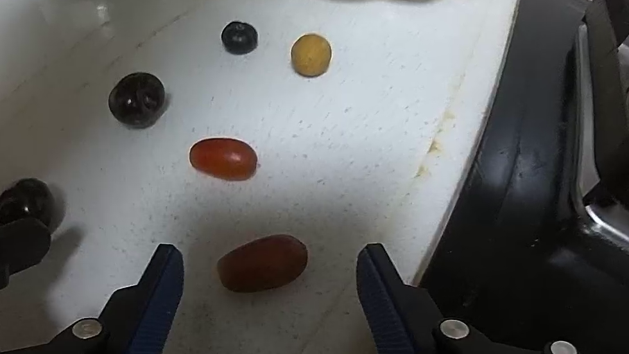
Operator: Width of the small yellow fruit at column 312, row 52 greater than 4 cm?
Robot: nope
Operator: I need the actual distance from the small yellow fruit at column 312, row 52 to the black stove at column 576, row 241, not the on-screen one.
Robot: The distance is about 16.3 cm.
